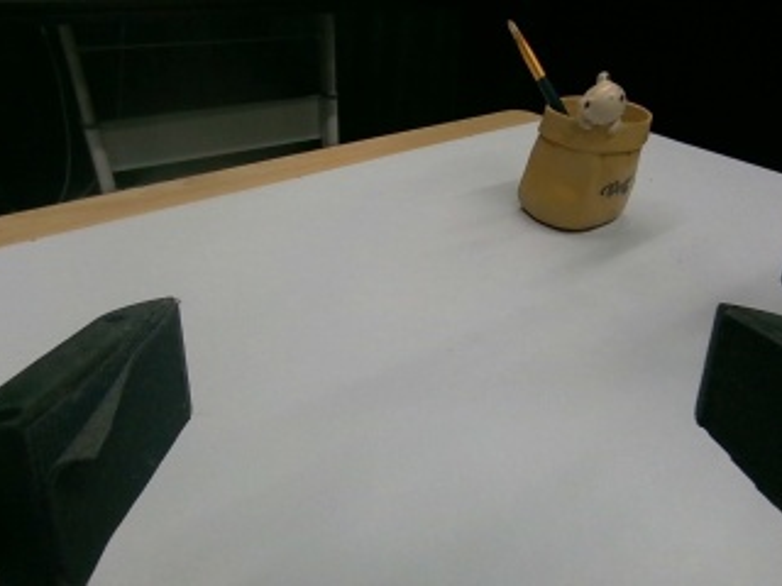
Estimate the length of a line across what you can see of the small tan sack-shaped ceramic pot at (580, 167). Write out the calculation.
True span ≈ 7.6 cm
Opposite edges: (533, 145), (635, 179)
Span in the image = sqrt((635 - 533)^2 + (179 - 145)^2) = 108 px
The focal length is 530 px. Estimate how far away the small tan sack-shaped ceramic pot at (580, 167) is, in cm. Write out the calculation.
Depth = focal length * true span / span in the image = 530 * 7.6 / 108 = 37.3 cm
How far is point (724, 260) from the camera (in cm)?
36.1
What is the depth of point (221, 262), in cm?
33.7
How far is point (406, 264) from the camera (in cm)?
34.3
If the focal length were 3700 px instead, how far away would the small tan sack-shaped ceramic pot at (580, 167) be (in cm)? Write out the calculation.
Depth = focal length * true span / span in the image = 3700 * 7.6 / 108 = 260.4 cm
